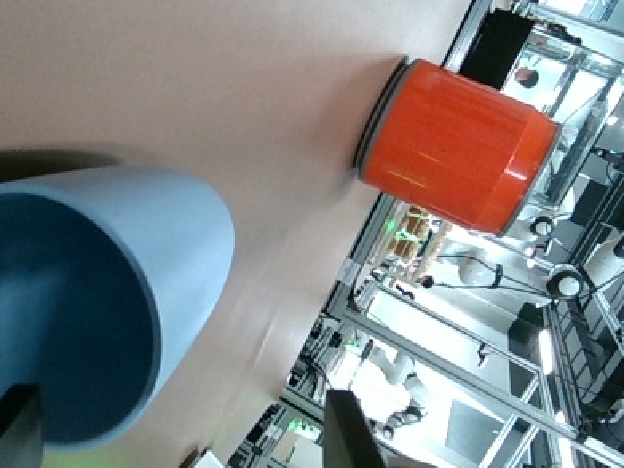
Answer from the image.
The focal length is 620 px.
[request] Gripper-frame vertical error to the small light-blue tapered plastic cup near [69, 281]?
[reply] up: 0.029 meters
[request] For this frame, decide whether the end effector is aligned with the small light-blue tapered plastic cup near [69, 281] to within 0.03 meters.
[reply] no
